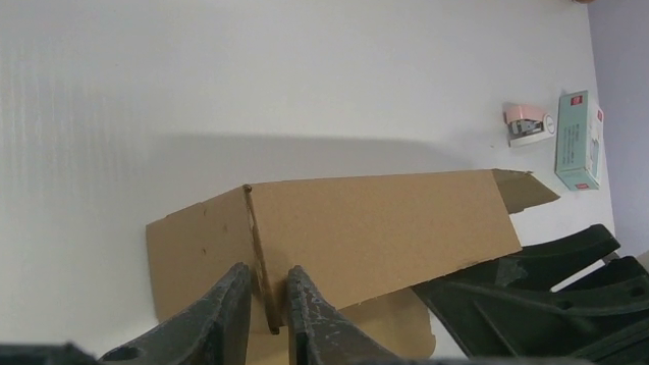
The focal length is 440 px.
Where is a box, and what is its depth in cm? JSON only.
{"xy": [580, 113], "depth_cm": 53.3}
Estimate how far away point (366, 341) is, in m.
0.083
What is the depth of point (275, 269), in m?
0.149
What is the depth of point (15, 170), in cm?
18.8
